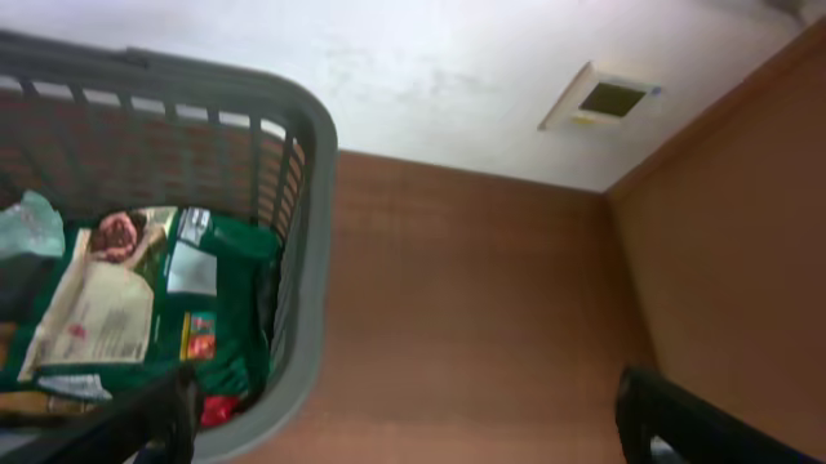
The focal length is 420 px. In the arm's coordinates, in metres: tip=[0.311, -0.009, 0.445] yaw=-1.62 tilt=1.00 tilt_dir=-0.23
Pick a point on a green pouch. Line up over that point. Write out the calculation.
Green pouch: pixel (145, 304)
Going straight down, the gripper lands at: (298, 462)
Offset right in the picture ~ -0.169 m
Offset up in the picture ~ 0.124 m
Picture right, in the arm's axes = (cos(yaw), sin(yaw)) = (cos(-1.62), sin(-1.62)) = (-0.049, -0.999)
Picture up, in the arm's axes = (-sin(yaw), cos(yaw)) = (0.999, -0.049)
Move = offset right * picture right + offset up * picture up = -0.169 * (-0.049, -0.999) + 0.124 * (0.999, -0.049) = (0.132, 0.163) m
Target = tip + move = (0.311, -0.009) + (0.132, 0.163) = (0.443, 0.154) m
Distance to move = sqrt(0.132**2 + 0.163**2) = 0.210 m
Lined up before moving (within 0.02 m)? 0.210 >= 0.02, so no
